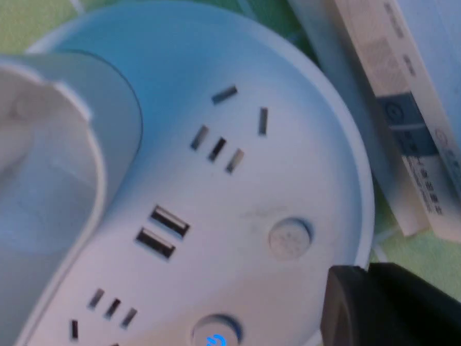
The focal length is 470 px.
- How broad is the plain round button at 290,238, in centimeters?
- approximately 1.2 centimeters
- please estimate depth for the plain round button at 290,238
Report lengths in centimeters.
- approximately 14.3 centimeters
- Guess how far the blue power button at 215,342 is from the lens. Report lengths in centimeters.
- approximately 15.5 centimeters
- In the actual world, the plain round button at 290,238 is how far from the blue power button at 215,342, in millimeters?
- approximately 44 millimeters
